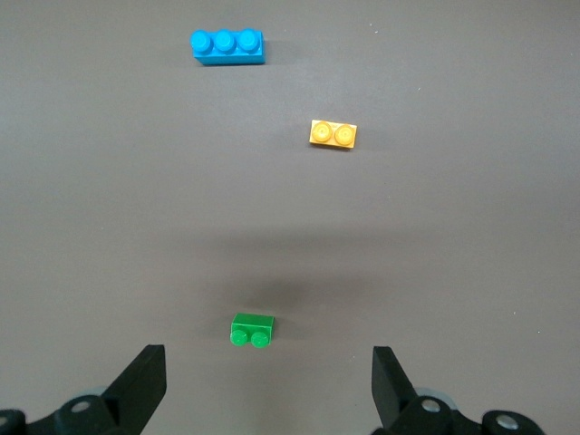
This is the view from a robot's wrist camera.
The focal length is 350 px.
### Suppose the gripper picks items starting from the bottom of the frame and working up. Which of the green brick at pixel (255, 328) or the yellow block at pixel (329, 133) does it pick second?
the yellow block

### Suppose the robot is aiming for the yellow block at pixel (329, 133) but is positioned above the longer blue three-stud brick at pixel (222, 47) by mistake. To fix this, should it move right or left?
right

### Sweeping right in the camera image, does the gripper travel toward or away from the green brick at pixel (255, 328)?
away from

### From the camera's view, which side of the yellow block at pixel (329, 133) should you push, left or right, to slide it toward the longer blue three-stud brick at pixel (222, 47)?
right

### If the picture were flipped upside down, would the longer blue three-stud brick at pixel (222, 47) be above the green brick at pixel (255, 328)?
no

